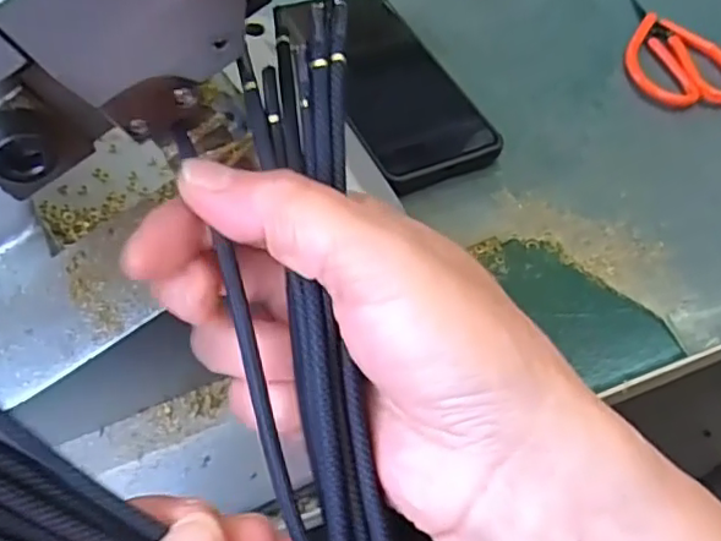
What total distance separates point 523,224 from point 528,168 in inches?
1.67

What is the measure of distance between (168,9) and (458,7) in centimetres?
37.9

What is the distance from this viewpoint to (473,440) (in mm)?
161

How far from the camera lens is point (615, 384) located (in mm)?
337

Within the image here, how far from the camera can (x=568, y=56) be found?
0.465m

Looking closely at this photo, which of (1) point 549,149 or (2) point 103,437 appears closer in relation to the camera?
(2) point 103,437

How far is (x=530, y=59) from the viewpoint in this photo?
18.04 inches

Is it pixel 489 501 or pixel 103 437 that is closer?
pixel 489 501

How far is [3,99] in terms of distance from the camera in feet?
0.517

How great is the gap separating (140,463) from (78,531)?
117mm

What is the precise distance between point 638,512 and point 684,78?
0.377 metres

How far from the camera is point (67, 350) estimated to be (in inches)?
9.07

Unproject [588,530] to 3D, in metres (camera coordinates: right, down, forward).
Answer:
(0.052, 0.060, 0.164)

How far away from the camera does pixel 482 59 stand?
0.451 metres

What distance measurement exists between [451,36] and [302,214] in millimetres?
342

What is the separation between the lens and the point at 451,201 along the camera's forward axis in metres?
0.388

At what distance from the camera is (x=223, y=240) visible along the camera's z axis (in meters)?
0.167

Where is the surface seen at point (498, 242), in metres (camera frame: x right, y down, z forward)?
(0.073, -0.015, 0.373)

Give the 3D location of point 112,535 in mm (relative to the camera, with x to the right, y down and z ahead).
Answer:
(-54, 58, 154)

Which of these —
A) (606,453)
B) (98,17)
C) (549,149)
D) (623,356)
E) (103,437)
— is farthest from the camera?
(549,149)

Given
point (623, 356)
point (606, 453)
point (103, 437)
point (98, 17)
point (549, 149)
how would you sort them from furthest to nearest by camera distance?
1. point (549, 149)
2. point (623, 356)
3. point (103, 437)
4. point (606, 453)
5. point (98, 17)

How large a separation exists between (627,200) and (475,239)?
0.098m

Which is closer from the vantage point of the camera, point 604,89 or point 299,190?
point 299,190
